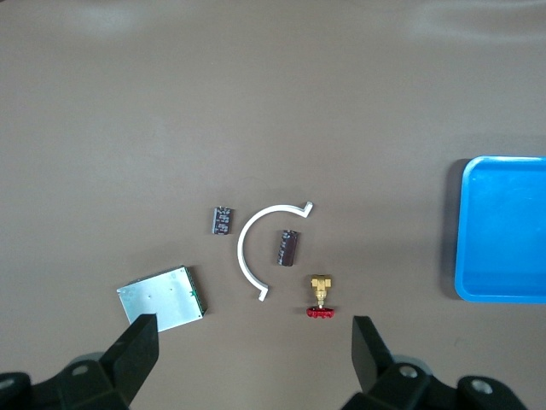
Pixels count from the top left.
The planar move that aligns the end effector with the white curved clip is 13 mm to the right and 24 mm up.
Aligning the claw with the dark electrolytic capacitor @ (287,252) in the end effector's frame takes 30 mm to the right and 53 mm down.
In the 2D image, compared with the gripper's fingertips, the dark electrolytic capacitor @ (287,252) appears higher.
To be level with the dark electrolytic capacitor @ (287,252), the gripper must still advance 424 mm.
